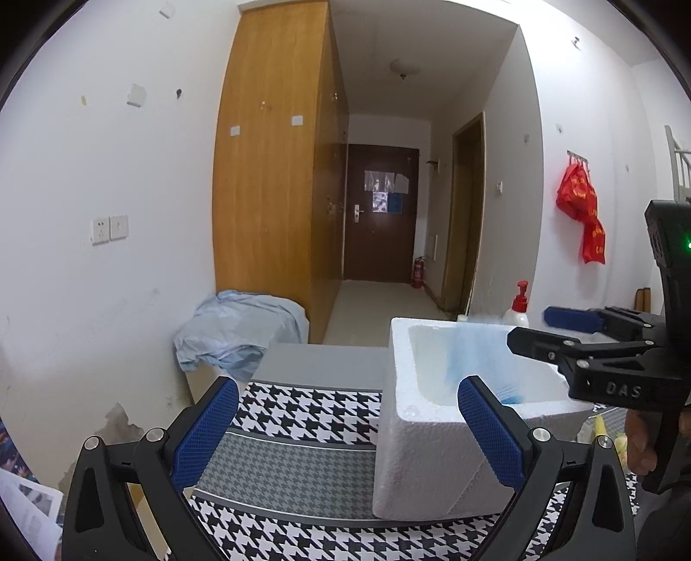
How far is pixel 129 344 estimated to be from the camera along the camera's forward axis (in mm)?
750

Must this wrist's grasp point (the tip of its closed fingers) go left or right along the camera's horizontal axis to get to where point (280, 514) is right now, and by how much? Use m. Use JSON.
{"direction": "left", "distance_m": 0.070}

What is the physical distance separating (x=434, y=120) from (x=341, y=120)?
1.615 m

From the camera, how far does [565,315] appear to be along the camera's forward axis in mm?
170

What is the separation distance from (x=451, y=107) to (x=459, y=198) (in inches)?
46.33

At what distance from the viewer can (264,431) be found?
0.322m

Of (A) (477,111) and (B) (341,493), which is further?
(A) (477,111)

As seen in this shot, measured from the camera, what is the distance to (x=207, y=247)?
4.356 ft

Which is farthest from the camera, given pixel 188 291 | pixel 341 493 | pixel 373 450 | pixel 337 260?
pixel 337 260

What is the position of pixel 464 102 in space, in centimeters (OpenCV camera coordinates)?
(118.2, -199.8, 194.6)

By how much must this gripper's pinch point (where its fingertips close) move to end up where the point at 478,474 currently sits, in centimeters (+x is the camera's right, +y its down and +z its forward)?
(10.6, 10.6, 3.1)

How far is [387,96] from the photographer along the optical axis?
2.523 meters

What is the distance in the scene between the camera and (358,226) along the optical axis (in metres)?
3.756

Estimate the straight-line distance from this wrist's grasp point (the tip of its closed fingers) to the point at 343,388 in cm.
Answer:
32.3

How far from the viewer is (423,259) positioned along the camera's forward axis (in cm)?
376.6

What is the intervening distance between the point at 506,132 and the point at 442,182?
5.228ft

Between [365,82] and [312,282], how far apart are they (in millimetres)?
2442

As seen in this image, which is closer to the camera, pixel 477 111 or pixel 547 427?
pixel 547 427

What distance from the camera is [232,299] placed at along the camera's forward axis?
1395 mm

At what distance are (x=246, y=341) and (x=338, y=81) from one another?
7.183 feet

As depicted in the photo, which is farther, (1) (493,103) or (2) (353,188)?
(2) (353,188)

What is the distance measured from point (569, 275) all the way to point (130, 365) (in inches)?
89.37

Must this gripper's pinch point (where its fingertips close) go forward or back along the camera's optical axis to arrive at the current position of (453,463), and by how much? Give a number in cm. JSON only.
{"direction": "forward", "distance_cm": 2.7}

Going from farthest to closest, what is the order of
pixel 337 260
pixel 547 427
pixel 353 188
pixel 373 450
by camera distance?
pixel 353 188
pixel 337 260
pixel 373 450
pixel 547 427

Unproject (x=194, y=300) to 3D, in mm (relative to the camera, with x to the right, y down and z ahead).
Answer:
(-803, 3, 1227)

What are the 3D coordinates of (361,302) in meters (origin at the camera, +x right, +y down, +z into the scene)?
(0.157, 0.026, 3.075)

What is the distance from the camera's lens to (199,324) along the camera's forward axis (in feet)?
3.708
